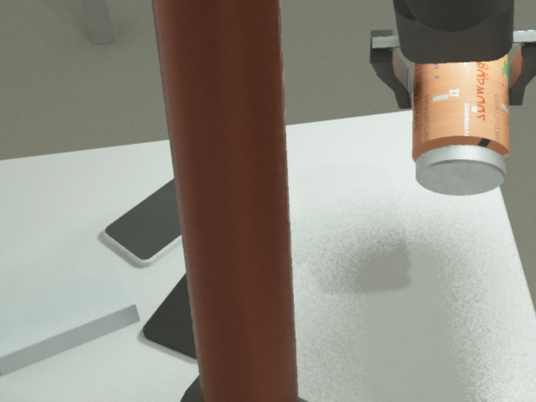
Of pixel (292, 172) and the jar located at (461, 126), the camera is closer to the jar located at (461, 126).
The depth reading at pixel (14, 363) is 101 cm.
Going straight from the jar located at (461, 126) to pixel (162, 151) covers 43 cm.
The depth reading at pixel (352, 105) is 240 cm.
